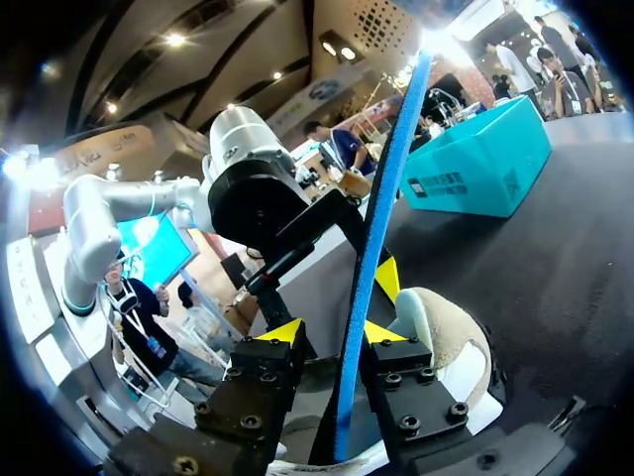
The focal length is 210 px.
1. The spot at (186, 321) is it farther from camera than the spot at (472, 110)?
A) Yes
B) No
B
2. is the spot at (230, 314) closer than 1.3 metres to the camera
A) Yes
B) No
B
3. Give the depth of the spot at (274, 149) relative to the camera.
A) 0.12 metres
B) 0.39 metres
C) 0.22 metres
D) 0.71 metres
C
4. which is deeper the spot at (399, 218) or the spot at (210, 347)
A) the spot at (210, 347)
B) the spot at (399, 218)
A
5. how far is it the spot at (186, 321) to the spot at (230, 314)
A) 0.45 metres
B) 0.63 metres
A
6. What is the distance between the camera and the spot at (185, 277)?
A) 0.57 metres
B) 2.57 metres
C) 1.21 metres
C
